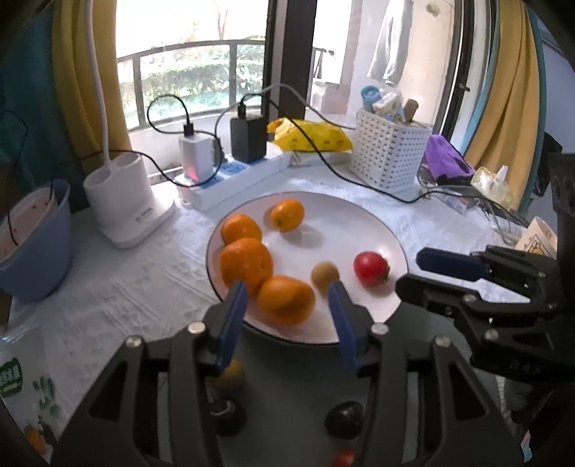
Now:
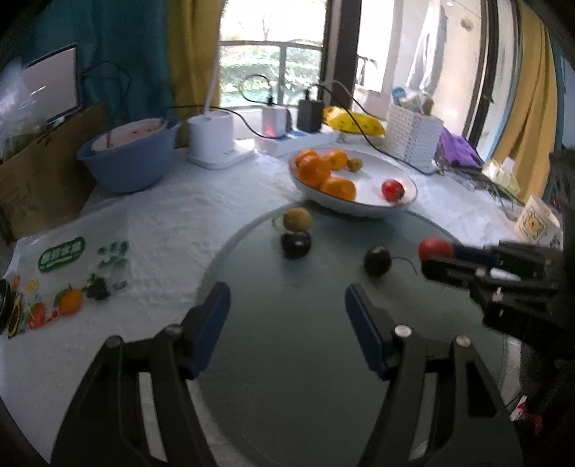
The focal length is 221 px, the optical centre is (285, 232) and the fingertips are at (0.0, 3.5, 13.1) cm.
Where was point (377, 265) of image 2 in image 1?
[345, 428]
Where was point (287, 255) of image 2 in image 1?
[218, 432]
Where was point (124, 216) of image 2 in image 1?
[41, 337]
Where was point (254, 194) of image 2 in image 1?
[168, 300]
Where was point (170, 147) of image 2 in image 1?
[66, 231]
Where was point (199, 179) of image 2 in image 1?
[106, 270]
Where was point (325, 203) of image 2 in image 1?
[266, 334]
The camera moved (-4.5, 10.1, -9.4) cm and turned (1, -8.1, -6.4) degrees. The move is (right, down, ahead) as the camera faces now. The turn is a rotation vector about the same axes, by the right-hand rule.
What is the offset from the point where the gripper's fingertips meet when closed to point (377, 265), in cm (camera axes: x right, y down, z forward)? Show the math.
Same point in image 1: (345, 428)
Lens distortion: too large to triangulate
Depth ≈ 17.6 cm
Right of the camera ≈ 7.9 cm
Down from the camera ≈ 2.8 cm
Offset = (right, down, depth) - fingertips = (7.9, 2.8, 17.6) - (0.0, 3.5, 13.1) = (7.9, -0.7, 4.5) cm
If I closed now, would that point be between the fingertips? no
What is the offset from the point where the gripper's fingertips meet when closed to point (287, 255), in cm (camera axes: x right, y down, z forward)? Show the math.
Same point in image 1: (218, 432)
Lens distortion: too large to triangulate
Depth ≈ 19.7 cm
Right of the camera = (x - centre x) · depth / focal length = (287 - 285) · 19.7 / 221 = 0.2 cm
Down from the camera = (y - centre y) · depth / focal length = (255 - 232) · 19.7 / 221 = 2.1 cm
Offset = (right, down, depth) - fingertips = (0.2, 2.1, 19.7) - (0.0, 3.5, 13.1) = (0.2, -1.4, 6.6) cm
If I closed now, would that point be between the fingertips? no
